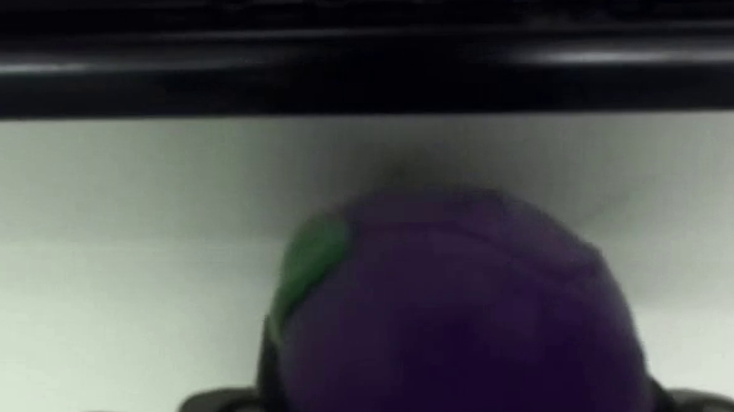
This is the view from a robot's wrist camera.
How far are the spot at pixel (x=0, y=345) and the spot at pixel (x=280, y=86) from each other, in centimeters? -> 9.1 cm.
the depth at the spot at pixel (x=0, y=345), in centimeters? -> 18.7 cm.
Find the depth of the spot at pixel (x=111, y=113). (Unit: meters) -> 0.151 m.
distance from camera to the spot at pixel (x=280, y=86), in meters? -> 0.147 m.
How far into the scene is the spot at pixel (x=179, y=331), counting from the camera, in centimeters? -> 18.8 cm.
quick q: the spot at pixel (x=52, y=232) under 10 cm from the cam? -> No.
